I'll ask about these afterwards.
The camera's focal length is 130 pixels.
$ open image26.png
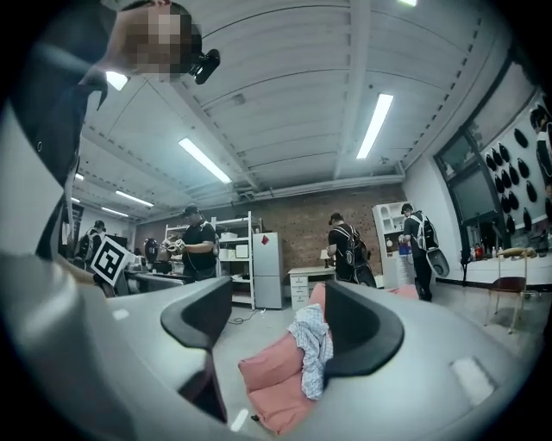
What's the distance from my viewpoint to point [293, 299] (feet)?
I'd estimate 6.9 feet.

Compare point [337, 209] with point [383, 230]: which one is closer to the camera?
It's point [383, 230].

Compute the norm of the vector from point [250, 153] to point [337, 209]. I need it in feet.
Close to 7.3 feet.

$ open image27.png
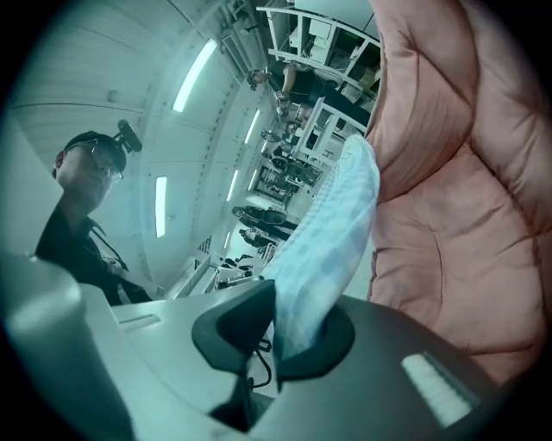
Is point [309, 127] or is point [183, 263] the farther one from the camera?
Point [183, 263] is deeper.

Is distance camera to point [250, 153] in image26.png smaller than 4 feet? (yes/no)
No

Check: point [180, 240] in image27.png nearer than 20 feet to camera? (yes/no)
Yes

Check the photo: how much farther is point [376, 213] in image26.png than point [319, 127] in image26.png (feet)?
I'd say 2.5 feet.

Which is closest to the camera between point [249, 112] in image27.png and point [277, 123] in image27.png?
It's point [249, 112] in image27.png.

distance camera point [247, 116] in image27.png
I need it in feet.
Point [247, 116] in image27.png sits about 12.0 feet away.

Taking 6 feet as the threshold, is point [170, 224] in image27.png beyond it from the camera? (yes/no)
Yes

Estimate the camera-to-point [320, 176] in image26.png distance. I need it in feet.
9.9 feet or so.

